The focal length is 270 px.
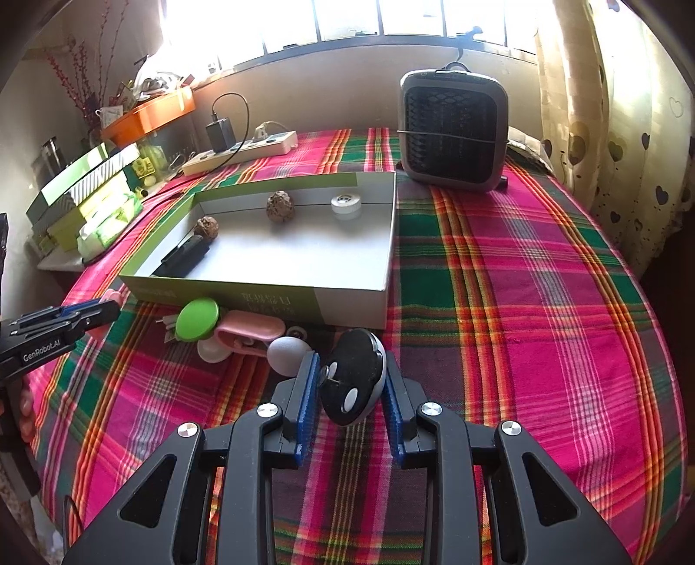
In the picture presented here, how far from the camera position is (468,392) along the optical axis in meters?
0.127

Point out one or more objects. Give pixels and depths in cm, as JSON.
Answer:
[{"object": "small heater", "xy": [451, 130], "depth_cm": 21.5}, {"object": "pink clip", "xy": [247, 330], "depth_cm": 14.4}, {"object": "plaid cloth", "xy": [544, 304], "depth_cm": 15.4}, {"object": "green disc", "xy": [196, 318], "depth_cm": 14.6}]

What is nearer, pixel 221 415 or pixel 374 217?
pixel 221 415

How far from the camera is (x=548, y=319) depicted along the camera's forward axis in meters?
0.146

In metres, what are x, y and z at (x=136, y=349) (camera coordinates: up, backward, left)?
(-0.049, -0.172, 0.177)

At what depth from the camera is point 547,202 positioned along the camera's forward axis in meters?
0.244

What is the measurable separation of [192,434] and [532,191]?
1.271 feet

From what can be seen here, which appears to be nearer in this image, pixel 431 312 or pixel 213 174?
pixel 431 312

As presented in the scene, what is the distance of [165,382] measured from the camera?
15.0 centimetres

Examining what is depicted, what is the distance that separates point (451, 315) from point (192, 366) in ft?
0.581

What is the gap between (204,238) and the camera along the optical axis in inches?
9.37

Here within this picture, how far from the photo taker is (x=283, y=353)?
13.3 cm

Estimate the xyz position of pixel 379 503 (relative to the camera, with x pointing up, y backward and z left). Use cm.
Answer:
(-9.9, -9.6, -1.6)

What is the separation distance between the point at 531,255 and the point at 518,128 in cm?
49.3

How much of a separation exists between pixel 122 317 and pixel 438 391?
287mm

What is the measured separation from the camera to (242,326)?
0.146 metres

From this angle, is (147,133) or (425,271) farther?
(147,133)

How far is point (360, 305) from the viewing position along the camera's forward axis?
145 mm
